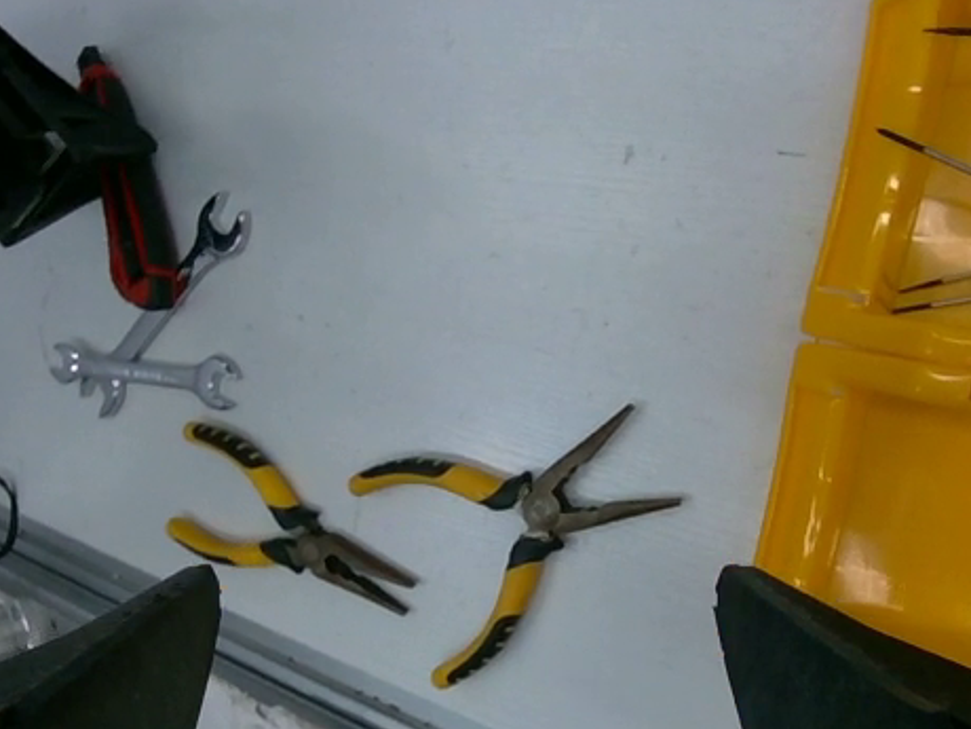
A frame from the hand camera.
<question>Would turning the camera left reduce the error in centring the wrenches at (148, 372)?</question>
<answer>Yes</answer>
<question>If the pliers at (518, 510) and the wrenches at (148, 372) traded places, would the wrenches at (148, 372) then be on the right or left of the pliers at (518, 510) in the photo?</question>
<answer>Right</answer>
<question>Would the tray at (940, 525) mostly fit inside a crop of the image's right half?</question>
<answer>Yes</answer>
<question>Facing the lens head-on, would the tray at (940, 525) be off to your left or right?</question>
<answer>Left</answer>
